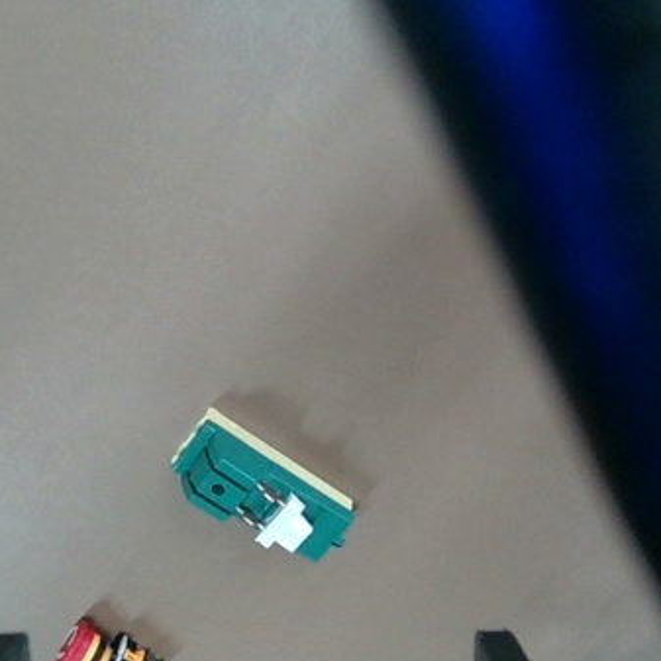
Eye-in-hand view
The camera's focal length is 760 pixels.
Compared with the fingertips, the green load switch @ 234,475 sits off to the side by 2.9cm to the left.
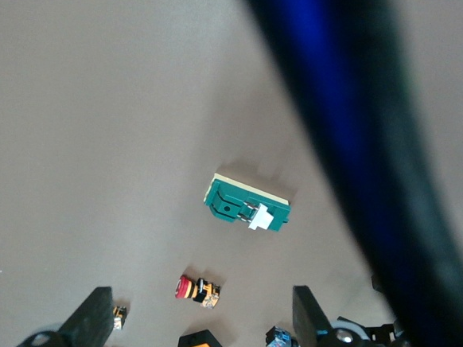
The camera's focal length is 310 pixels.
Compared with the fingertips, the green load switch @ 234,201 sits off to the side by 2.8cm to the right.
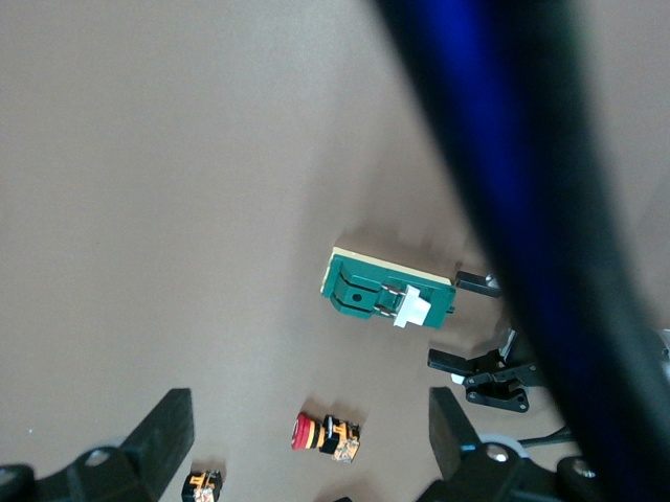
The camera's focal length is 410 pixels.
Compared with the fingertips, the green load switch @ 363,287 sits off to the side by 3.5cm to the right.
